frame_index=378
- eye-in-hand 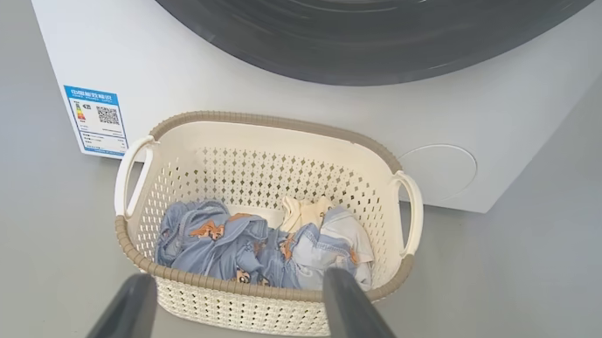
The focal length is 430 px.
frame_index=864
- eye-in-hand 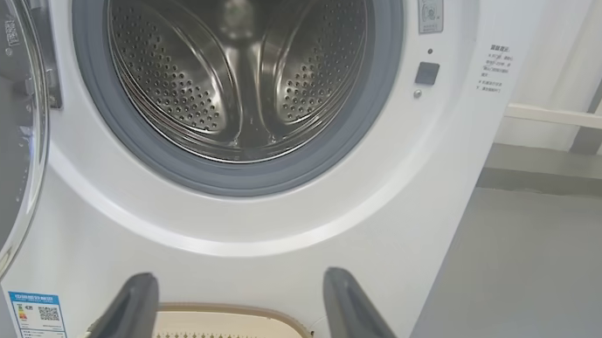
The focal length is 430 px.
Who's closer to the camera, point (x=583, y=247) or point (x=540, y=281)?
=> Closer: point (x=540, y=281)
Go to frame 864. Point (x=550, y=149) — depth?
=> Depth: 160.9 cm.
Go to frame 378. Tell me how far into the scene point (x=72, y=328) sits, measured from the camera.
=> The depth is 43.0 cm.
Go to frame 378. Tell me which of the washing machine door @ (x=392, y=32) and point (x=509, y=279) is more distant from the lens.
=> Point (x=509, y=279), it's more distant.
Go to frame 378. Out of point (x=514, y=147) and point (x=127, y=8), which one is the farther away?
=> That's point (x=514, y=147).
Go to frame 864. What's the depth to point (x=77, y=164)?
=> 45.1 cm.
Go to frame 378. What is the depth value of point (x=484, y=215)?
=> 63.7 cm from the camera.
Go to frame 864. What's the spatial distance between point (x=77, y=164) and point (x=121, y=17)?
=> Just about 16.4 cm.
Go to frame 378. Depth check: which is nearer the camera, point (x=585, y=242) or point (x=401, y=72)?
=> Pretty sure it's point (x=401, y=72).
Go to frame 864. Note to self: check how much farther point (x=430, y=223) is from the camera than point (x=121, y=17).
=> That's about 12.6 cm.
